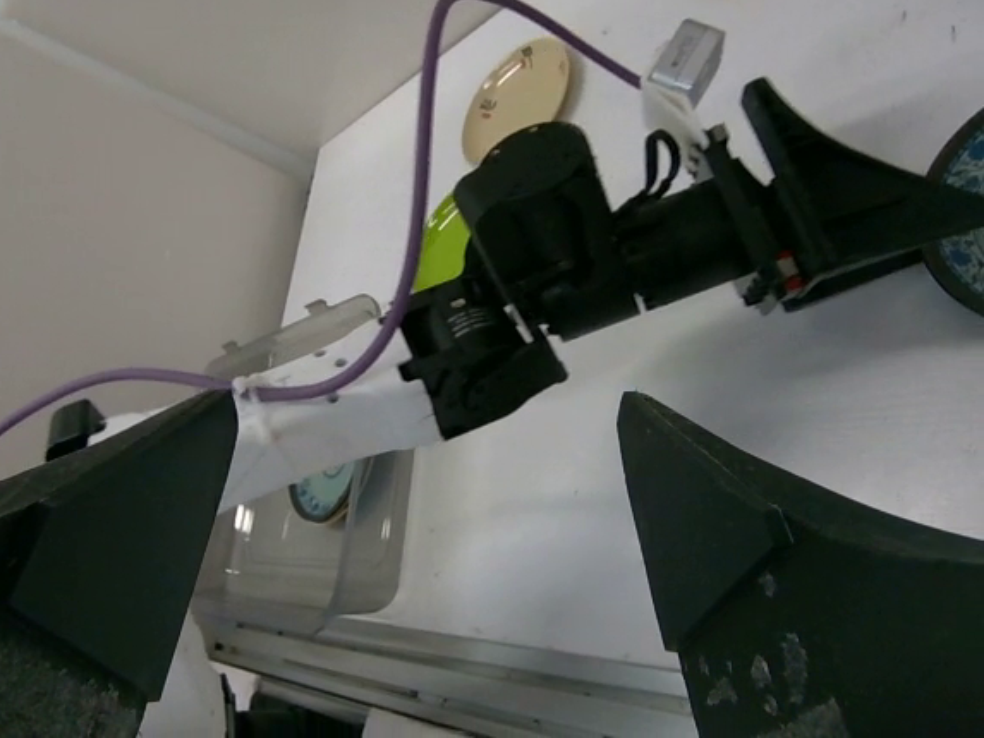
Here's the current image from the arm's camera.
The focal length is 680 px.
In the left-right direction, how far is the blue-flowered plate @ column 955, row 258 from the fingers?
right 27.6 cm

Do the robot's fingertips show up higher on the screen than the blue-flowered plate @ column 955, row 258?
no

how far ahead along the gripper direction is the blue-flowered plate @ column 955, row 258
approximately 17.6 cm

